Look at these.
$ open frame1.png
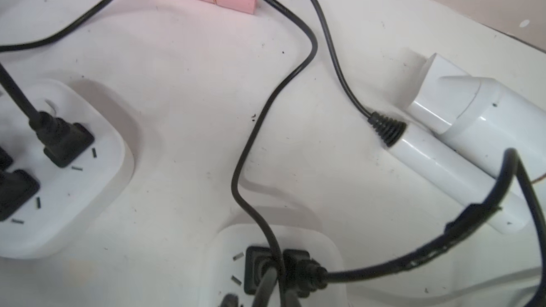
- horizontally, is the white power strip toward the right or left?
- Left.
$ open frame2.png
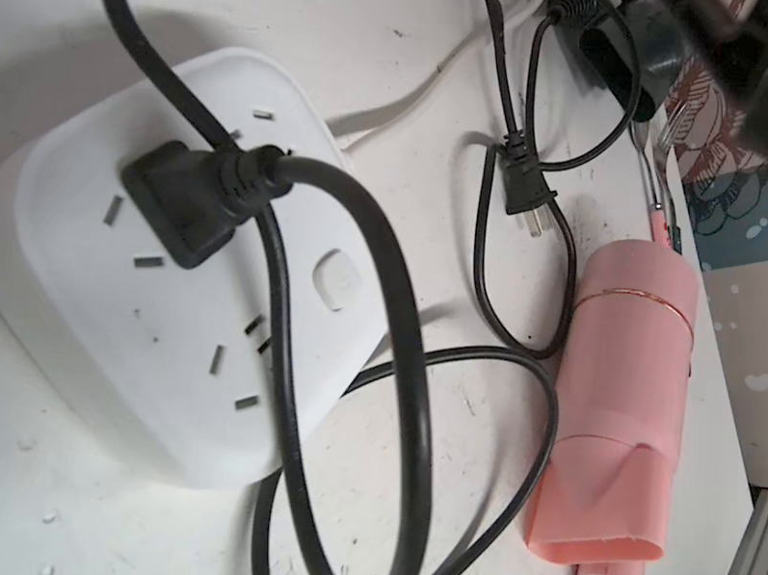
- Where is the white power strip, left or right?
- Left.
